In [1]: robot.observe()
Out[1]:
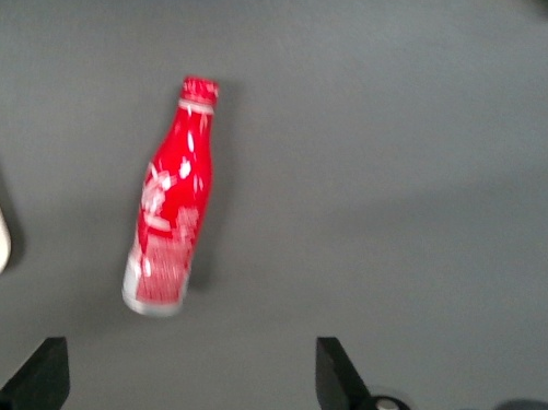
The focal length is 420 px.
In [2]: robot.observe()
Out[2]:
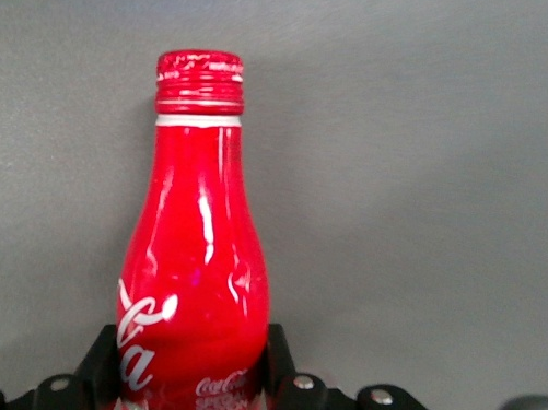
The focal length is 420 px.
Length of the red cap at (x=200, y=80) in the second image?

around 2.6 cm

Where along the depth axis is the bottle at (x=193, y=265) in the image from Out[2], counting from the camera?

12.3 cm, roughly.

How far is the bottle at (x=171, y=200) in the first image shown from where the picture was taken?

Maybe 31.3 cm.

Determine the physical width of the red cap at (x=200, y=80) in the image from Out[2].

Something like 1.8 cm.

